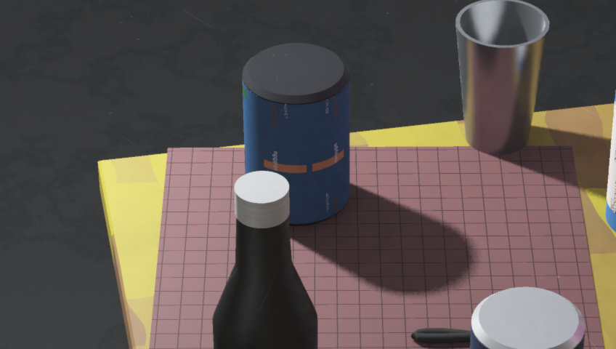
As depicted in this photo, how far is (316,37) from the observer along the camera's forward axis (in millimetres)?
3162

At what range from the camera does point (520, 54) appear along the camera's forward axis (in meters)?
1.608

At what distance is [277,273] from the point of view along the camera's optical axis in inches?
49.68

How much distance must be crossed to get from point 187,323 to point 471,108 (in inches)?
11.15

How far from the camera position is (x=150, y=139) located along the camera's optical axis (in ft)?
9.725

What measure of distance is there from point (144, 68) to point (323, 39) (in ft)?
0.832

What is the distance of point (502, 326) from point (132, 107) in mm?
1751

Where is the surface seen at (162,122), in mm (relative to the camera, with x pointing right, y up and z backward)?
(-191, 68, -2995)

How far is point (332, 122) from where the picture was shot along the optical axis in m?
1.555

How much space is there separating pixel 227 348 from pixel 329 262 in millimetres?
291

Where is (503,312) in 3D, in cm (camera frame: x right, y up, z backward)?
(11.4, -8.0, -132.7)

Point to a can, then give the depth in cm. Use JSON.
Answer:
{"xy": [300, 126], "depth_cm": 154.5}

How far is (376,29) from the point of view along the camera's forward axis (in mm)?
3177

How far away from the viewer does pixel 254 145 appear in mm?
1571

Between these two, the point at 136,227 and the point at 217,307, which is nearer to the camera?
the point at 217,307

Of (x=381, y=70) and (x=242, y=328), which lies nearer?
(x=242, y=328)

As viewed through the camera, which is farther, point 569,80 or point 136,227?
point 569,80

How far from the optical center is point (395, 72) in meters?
3.088
